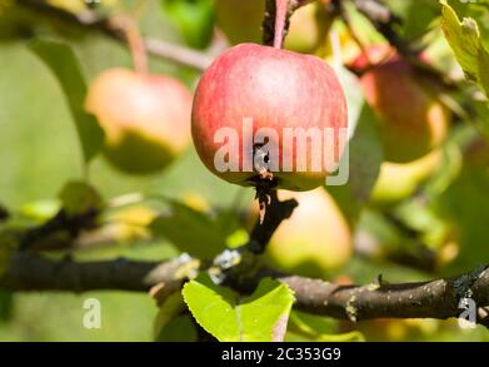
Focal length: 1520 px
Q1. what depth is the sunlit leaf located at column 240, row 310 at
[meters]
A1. Around 0.589 metres.

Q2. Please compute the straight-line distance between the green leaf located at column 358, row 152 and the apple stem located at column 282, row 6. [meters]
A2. I get 0.155 metres.

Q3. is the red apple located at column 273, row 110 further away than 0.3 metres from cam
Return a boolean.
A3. true

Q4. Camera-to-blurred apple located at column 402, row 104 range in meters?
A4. Roughly 0.806 metres from the viewpoint.

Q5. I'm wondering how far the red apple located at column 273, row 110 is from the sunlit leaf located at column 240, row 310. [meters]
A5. Estimated: 0.086 metres.

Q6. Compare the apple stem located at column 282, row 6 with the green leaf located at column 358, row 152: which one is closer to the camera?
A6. The apple stem, it seems.

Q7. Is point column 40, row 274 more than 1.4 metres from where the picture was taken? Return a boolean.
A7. false

